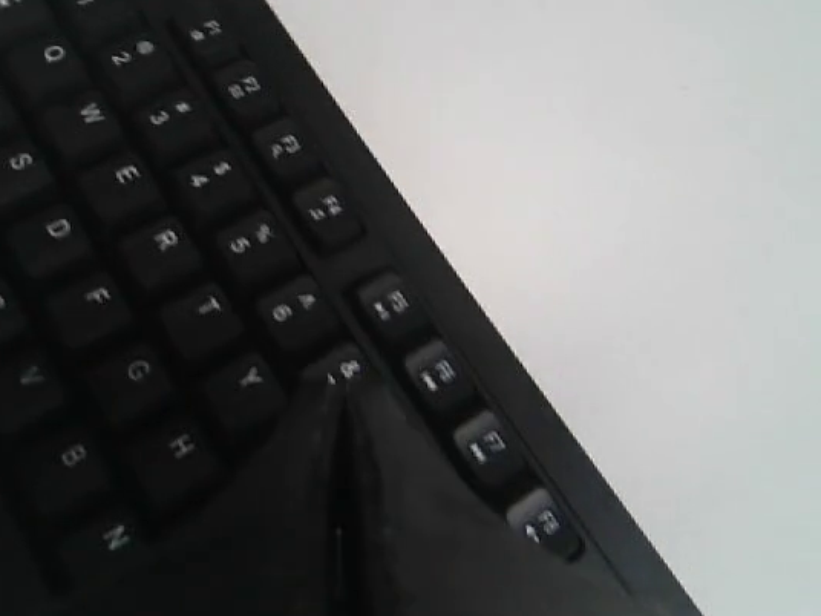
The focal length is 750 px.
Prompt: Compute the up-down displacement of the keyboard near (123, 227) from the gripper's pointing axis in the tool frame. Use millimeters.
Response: Up 22 millimetres.

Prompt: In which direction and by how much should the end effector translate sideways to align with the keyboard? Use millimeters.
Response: Left 48 millimetres.

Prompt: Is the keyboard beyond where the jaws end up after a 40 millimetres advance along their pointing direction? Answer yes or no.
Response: Yes.

